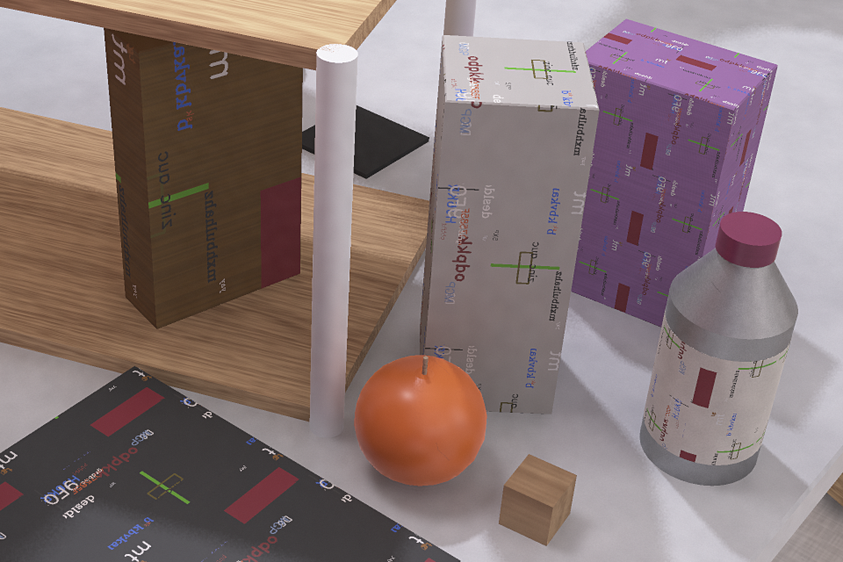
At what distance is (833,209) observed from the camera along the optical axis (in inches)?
37.70

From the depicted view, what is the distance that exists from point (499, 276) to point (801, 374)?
0.217 meters

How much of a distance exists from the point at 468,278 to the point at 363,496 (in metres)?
0.124

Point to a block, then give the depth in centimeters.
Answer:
(536, 500), 66.8 centimeters

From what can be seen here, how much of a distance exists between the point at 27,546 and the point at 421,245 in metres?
0.333

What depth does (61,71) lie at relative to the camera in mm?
1051

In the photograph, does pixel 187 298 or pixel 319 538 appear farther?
pixel 187 298

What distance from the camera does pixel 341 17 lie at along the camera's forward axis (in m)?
0.642

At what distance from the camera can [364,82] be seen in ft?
3.505

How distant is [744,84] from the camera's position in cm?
76.0

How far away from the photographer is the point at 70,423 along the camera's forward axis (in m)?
0.704

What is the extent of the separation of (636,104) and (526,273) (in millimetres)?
132

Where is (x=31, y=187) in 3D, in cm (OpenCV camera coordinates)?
(-25.7, -6.1, 89.7)

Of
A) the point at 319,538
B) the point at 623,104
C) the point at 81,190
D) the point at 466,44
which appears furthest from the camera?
the point at 81,190

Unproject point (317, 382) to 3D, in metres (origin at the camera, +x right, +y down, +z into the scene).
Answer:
(-0.054, 0.053, 0.714)

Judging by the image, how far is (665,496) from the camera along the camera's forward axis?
0.714m

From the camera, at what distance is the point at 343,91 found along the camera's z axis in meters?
0.613

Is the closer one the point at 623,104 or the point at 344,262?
the point at 344,262
